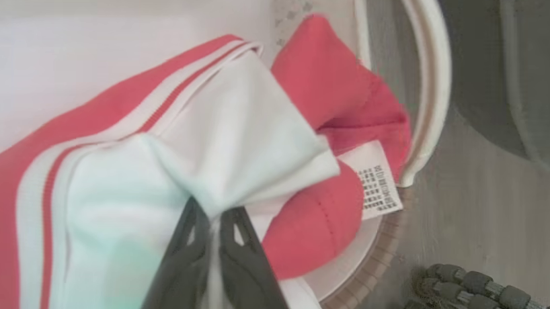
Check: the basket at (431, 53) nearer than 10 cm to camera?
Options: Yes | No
No

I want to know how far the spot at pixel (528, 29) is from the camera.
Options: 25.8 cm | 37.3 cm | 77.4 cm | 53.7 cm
25.8 cm

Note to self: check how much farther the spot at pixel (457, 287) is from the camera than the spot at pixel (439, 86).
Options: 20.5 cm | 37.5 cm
20.5 cm

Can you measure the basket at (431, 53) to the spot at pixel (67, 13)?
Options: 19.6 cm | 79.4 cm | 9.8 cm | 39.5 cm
19.6 cm

